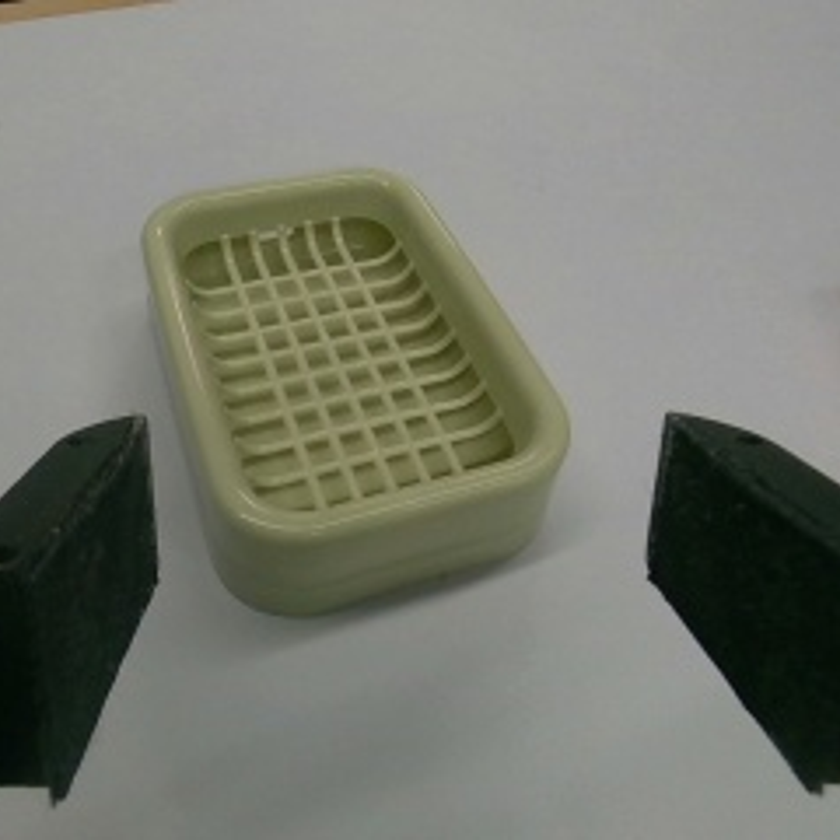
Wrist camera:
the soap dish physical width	8.3 centimeters
